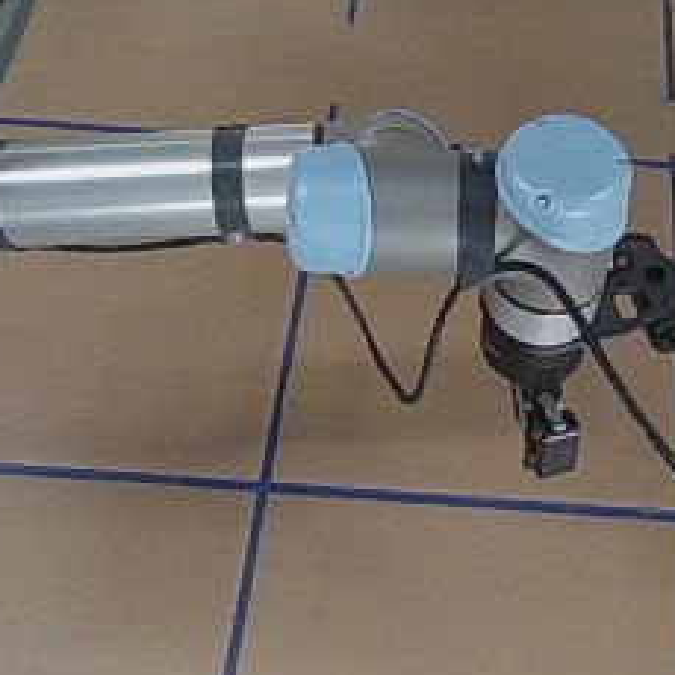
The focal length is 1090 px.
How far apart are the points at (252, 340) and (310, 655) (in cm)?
31.4
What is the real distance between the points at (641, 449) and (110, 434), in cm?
51.3
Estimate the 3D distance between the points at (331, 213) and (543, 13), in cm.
82.3
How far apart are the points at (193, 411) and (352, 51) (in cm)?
48.9
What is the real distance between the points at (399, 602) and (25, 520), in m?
0.357
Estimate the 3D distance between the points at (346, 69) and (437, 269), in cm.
73.4
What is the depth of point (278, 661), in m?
0.936
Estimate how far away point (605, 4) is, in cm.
138.3
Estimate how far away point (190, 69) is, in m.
1.318
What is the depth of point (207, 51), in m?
1.340
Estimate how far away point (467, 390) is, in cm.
107.7
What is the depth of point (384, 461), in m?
1.036
